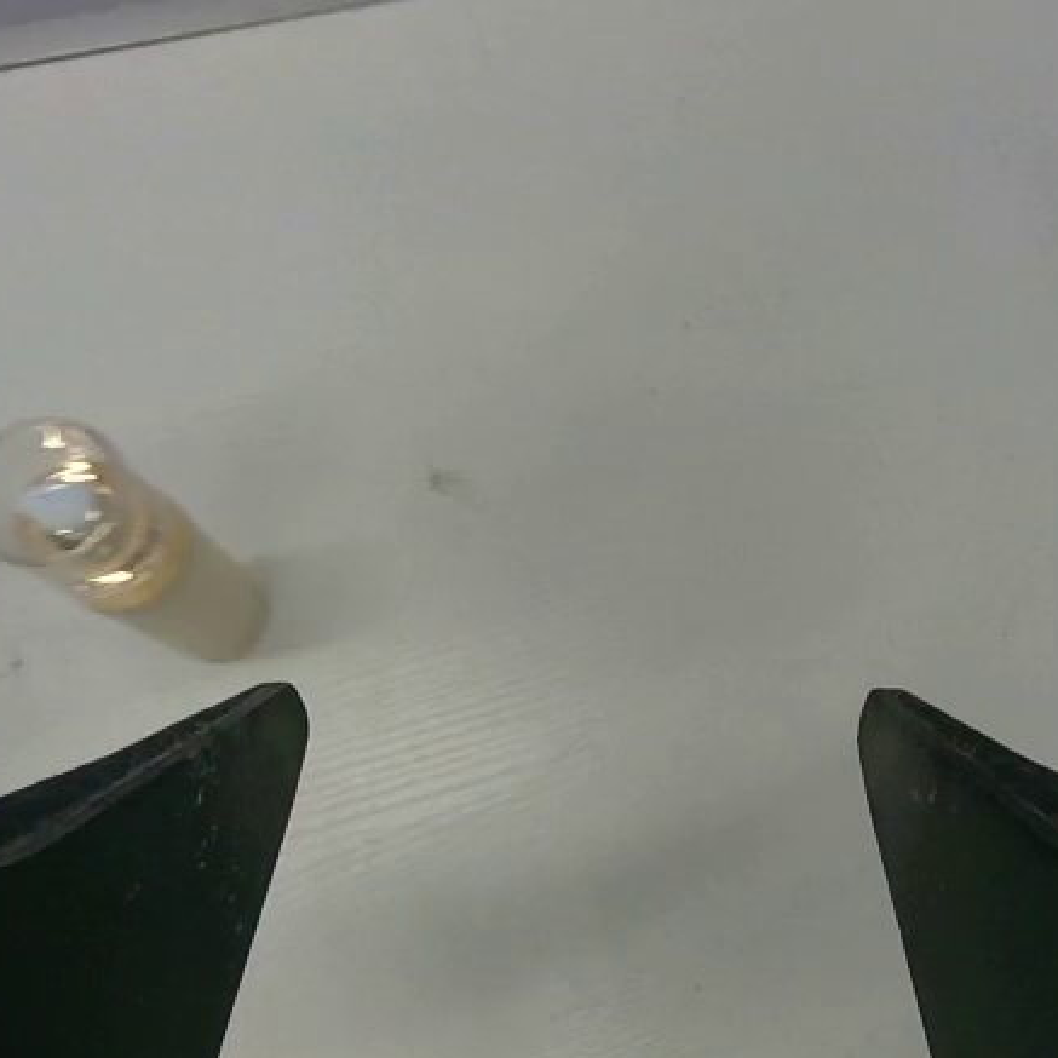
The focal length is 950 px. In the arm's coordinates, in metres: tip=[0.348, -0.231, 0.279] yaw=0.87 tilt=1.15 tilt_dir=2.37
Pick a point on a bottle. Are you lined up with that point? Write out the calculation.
Bottle: pixel (49, 497)
Going straight down, the gripper lands at: (510, 798)
Offset right in the picture ≈ -0.131 m
Offset up in the picture ≈ 0.067 m
Picture right, in the arm's axes = (cos(yaw), sin(yaw)) = (cos(0.87), sin(0.87)) = (0.645, 0.764)
Picture up, in the arm's axes = (-sin(yaw), cos(yaw)) = (-0.764, 0.645)
Move = offset right × picture right + offset up × picture up = -0.131 × (0.645, 0.764) + 0.067 × (-0.764, 0.645) = (-0.136, -0.057) m
Target = tip + move = (0.348, -0.231) + (-0.136, -0.057) = (0.212, -0.288) m
Length of the move = √((-0.136)² + (-0.057)²) = 0.147 m
Lined up (within 0.02 m)? 0.147 ≥ 0.02, so no
